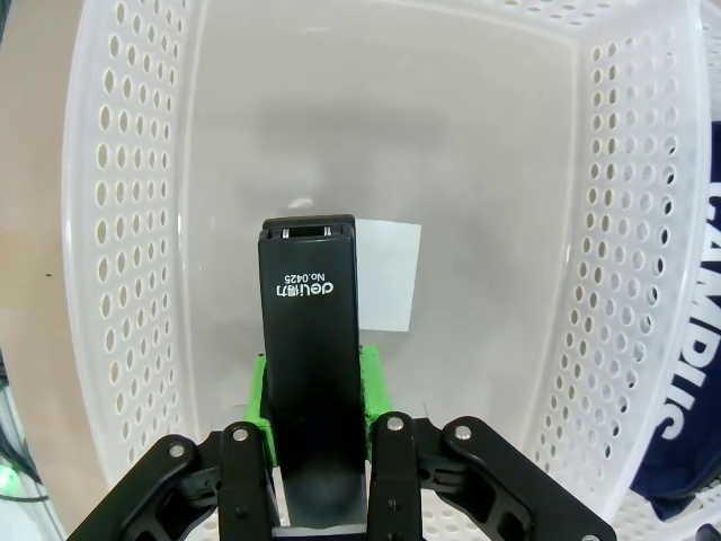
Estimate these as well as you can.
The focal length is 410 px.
By my estimate, the small black stapler at (310,338) is 113 millimeters from the camera.
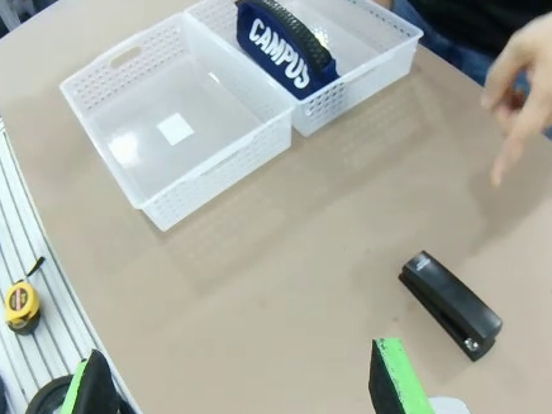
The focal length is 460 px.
By my estimate, the point at (305,236) is 504 millimeters from the camera.
